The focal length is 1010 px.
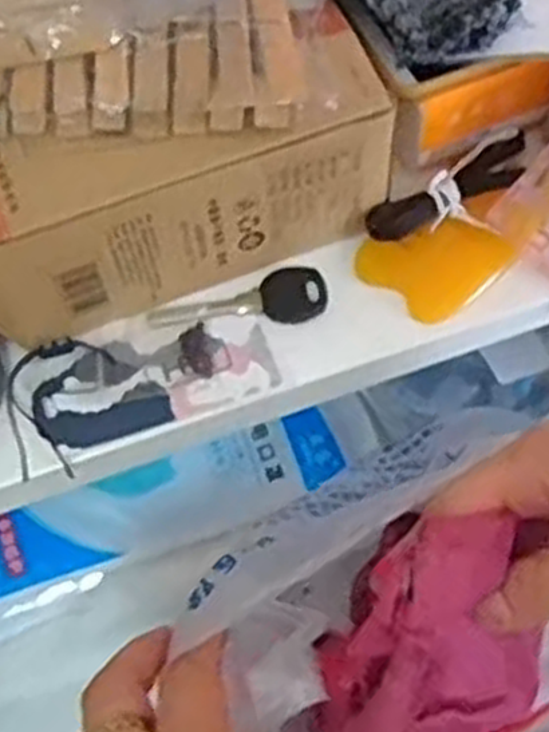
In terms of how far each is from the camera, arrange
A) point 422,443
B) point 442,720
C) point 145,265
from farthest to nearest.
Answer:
point 422,443, point 145,265, point 442,720

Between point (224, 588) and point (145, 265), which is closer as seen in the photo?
point (224, 588)

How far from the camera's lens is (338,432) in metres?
0.540

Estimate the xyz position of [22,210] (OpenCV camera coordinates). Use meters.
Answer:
(-0.090, -0.056, 0.368)

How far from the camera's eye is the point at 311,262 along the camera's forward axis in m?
0.438

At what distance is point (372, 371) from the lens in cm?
42.8

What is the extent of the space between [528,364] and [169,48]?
0.947 feet

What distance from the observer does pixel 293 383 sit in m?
0.419

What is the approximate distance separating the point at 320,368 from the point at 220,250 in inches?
2.52

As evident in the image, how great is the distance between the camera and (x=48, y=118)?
1.242 feet

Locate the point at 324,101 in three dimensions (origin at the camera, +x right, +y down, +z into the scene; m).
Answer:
(0.018, -0.095, 0.362)

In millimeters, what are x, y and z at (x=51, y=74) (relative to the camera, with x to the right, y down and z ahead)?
(-82, -107, 376)

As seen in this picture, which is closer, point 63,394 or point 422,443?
point 63,394

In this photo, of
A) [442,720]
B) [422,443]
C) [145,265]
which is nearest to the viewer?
[442,720]

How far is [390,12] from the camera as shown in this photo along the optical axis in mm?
399

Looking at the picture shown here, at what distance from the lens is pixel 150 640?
353mm

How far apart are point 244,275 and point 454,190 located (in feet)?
0.323

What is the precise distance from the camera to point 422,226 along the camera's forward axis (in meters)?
0.441

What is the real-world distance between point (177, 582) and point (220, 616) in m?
0.141

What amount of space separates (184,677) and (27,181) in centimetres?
18.3

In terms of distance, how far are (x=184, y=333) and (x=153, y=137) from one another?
0.088 m

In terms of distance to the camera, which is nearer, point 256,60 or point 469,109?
point 256,60

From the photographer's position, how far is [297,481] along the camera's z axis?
50.1 cm
